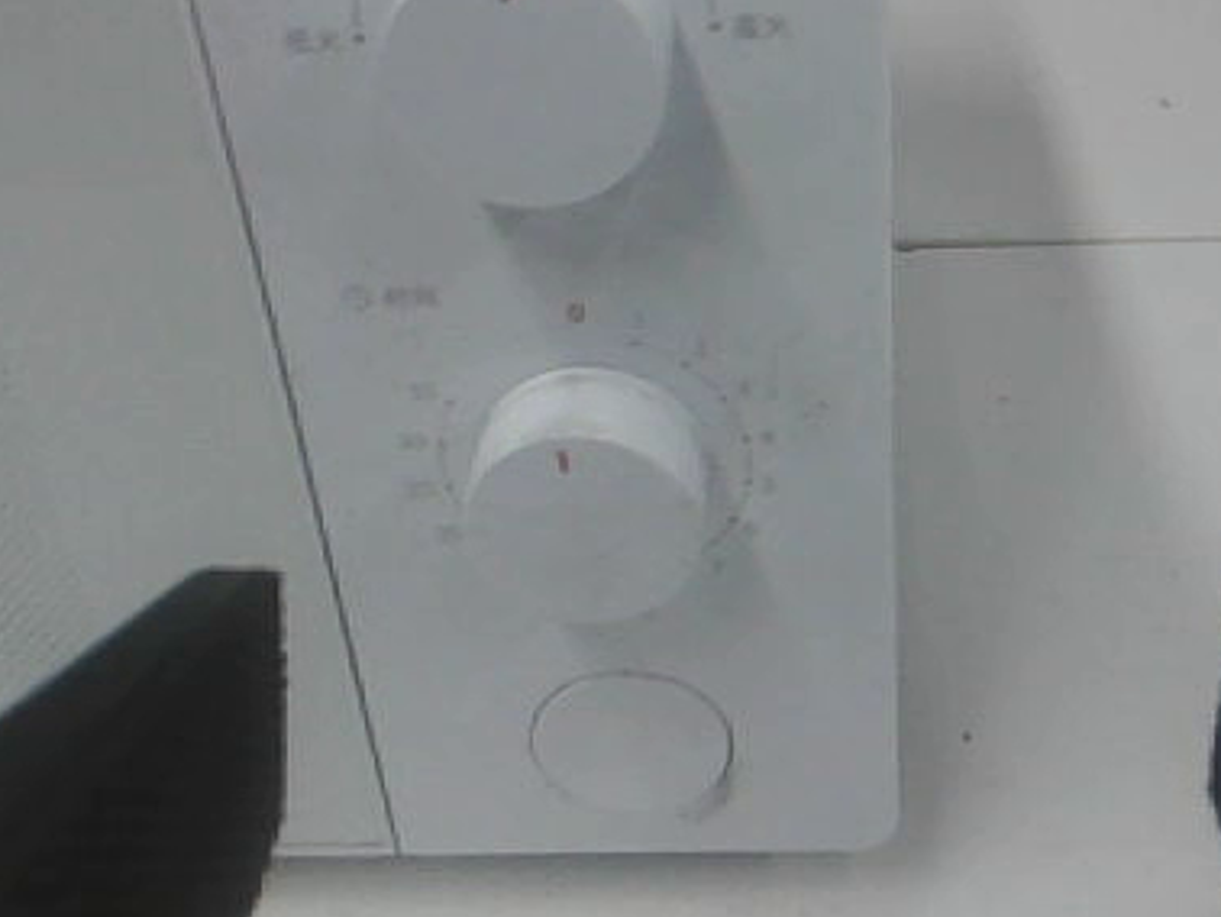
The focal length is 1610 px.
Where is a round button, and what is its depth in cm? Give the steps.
Pixel: (628, 741)
Opposite edges: (531, 739), (731, 747)
Size in the image = √((731 − 531)² + (747 − 739)²) = 200 px
Actual size ≈ 3.5 cm
Depth = focal length × actual size ÷ size in the image = 1610 × 3.5 ÷ 200 = 28.2 cm
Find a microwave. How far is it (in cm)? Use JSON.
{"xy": [305, 79], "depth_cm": 22.2}
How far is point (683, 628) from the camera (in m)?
0.270
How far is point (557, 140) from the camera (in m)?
0.207
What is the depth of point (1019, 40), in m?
0.645
